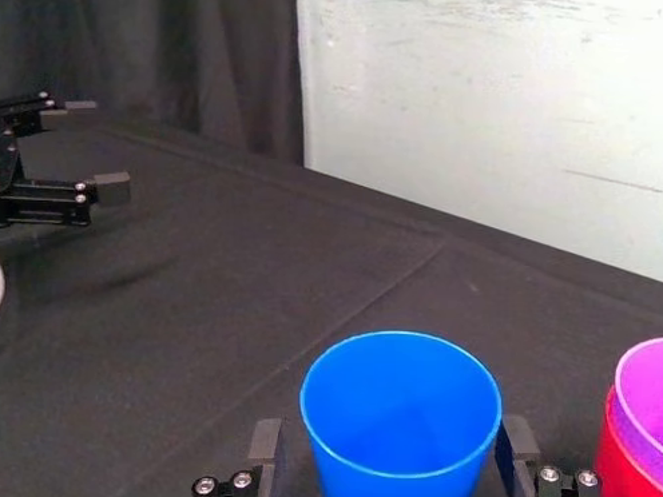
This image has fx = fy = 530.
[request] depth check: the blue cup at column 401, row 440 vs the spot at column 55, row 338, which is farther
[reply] spot at column 55, row 338
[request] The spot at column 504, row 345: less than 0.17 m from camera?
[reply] No.
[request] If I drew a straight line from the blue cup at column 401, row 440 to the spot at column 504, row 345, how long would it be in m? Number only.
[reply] 0.123
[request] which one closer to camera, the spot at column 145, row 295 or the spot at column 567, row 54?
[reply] spot at column 145, row 295
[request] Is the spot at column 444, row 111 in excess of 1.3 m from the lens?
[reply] No.
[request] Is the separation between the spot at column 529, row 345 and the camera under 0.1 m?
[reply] No.
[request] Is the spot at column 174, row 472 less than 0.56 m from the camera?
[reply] Yes.
